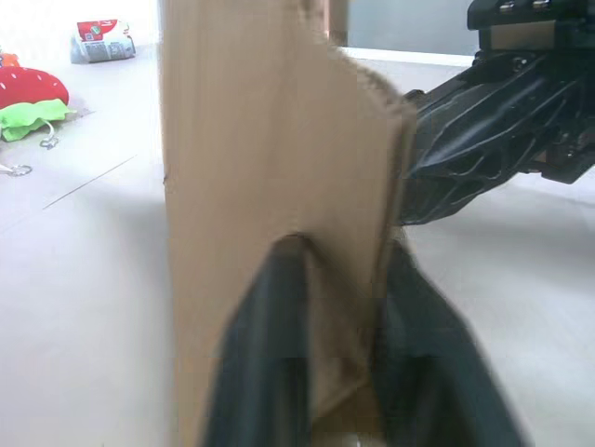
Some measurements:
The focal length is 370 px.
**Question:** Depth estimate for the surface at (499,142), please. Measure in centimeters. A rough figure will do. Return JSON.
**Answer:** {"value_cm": 10}

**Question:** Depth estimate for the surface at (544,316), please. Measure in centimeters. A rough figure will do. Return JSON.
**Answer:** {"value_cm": 18}

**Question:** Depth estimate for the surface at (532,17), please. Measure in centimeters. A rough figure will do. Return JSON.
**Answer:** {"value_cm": 11}

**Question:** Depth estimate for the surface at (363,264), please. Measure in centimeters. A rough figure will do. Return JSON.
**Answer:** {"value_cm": 7}

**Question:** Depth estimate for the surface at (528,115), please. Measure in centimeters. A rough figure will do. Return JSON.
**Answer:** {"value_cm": 10}

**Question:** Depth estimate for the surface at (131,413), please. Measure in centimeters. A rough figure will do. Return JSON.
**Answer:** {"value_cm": 14}

